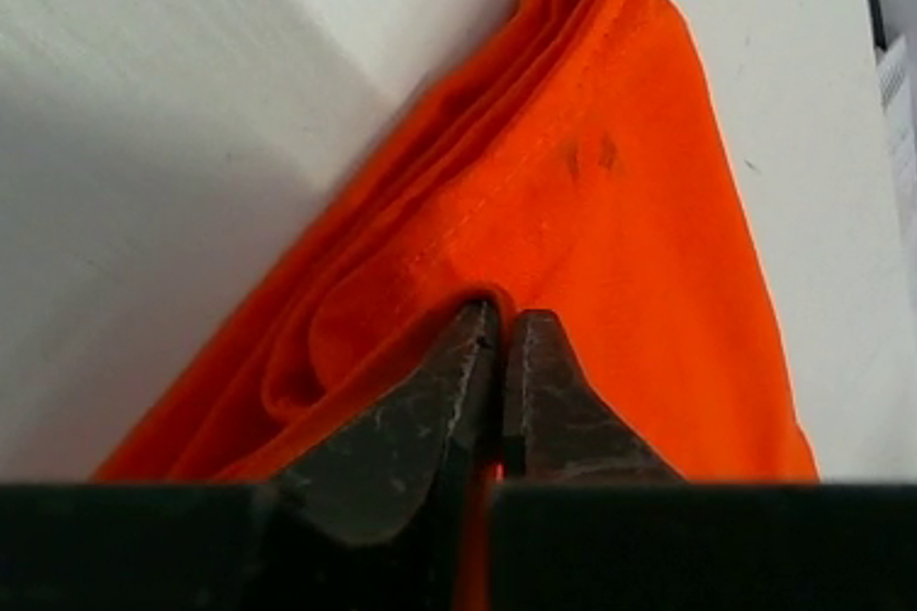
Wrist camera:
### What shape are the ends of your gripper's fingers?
Tapered, with narrow blunt tips

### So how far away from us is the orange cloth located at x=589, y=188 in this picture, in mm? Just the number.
204

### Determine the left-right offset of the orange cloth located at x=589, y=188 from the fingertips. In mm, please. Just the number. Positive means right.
15

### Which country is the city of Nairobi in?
Nairobi is in Kenya.

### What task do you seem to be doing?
You seem to be gripping a piece of fabric, perhaps to fold or move it.

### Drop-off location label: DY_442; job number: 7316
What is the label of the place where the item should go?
The item should go to the location labelled DY_442.

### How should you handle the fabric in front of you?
Pinch it firmly and move it slowly so that it doesn't slip or bunch up.

